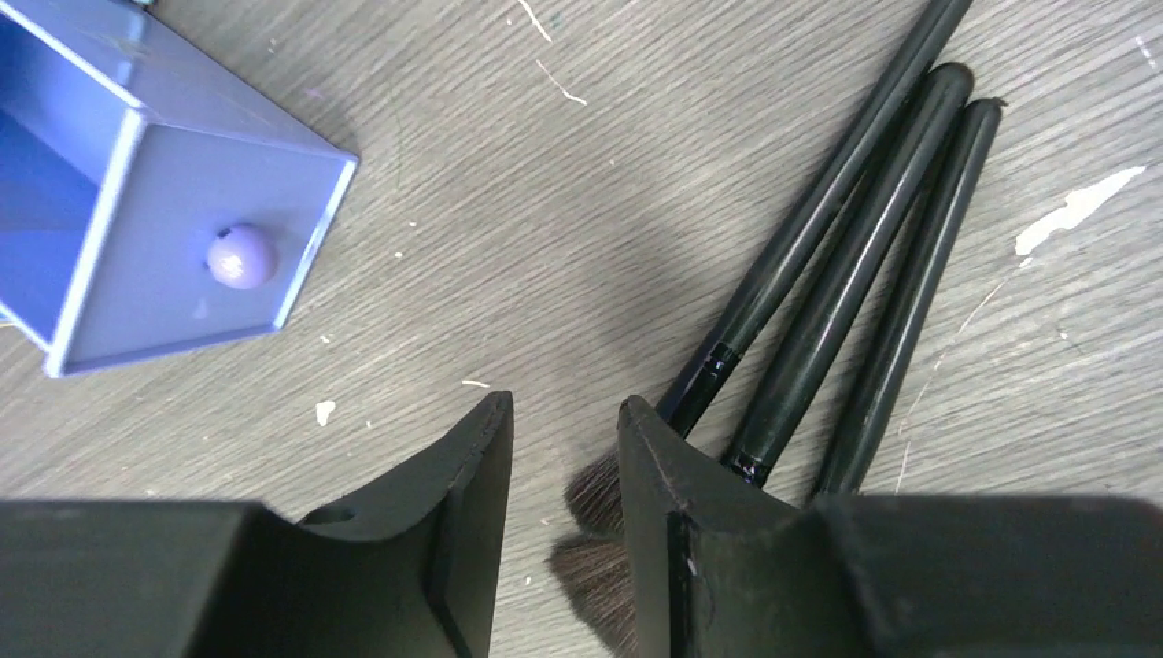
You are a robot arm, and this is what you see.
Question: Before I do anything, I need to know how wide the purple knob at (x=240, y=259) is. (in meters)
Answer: 0.018 meters

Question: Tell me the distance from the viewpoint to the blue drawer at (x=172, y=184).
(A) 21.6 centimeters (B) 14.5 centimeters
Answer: (B)

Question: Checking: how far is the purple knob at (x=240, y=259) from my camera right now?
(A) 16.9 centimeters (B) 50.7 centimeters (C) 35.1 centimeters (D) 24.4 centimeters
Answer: (A)

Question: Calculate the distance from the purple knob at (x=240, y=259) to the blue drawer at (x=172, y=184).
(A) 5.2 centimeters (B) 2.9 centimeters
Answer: (B)

